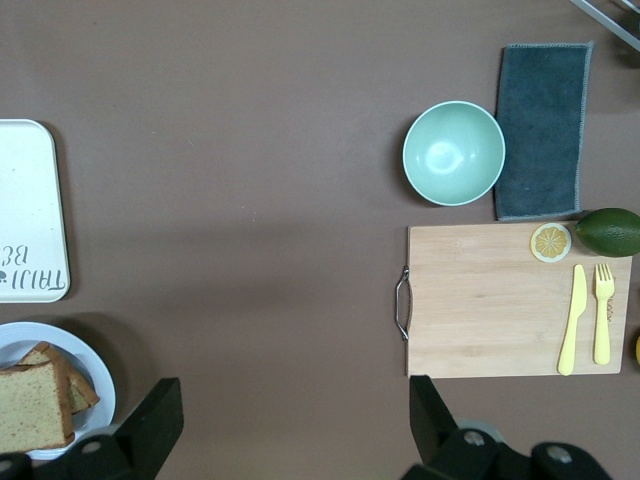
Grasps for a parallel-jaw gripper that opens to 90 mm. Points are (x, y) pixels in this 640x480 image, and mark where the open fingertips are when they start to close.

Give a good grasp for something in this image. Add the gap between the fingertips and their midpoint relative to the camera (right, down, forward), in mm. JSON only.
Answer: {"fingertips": [[394, 161], [441, 158]], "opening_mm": 66, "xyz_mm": [132, -112, 532]}

